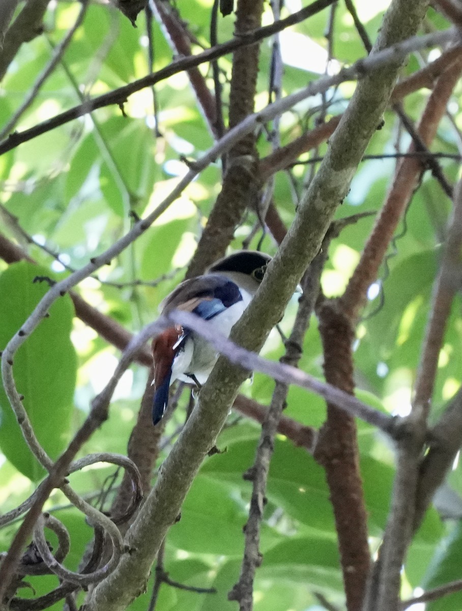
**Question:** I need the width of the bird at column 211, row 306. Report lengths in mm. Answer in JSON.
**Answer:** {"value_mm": 63}

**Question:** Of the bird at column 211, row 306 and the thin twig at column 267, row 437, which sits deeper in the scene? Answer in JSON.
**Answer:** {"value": "bird"}

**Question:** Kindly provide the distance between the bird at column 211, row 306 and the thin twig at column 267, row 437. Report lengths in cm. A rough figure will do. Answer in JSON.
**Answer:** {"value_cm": 24}

